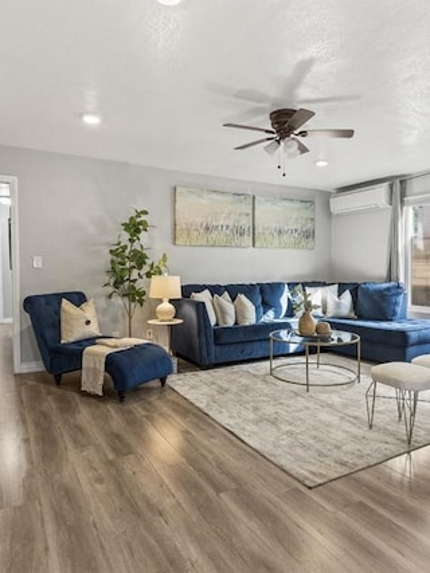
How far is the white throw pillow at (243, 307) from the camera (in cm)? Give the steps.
Edge pixels: (241, 293), (246, 325)
Physical size ~ 38.9 cm
Size in pixels = sqrt((246 - 241)**2 + (325 - 293)**2) = 32 px
Focal length ~ 400 px
Distance from the camera = focal length * physical size / size in pixels = 400 * 38.9 / 32 = 486.2 cm
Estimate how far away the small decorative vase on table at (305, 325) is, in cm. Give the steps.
Edge pixels: (306, 310), (306, 336)
Physical size ~ 25.5 cm
Size in pixels = 336 - 310 = 26 px
Distance from the camera = focal length * physical size / size in pixels = 400 * 25.5 / 26 = 392.3 cm
